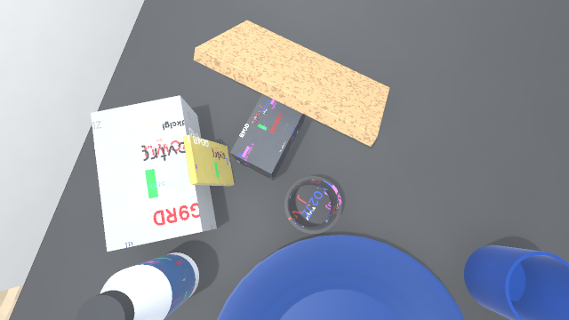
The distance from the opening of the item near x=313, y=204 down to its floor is 1.5 inches.
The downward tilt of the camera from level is 81°.
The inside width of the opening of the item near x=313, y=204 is 1.9 inches.
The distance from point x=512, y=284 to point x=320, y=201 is 8.3 inches.
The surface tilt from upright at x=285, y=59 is 48°.
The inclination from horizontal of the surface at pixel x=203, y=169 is 72°.
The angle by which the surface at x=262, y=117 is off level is 0°.
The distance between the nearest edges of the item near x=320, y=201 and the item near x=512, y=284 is 5.7 inches.
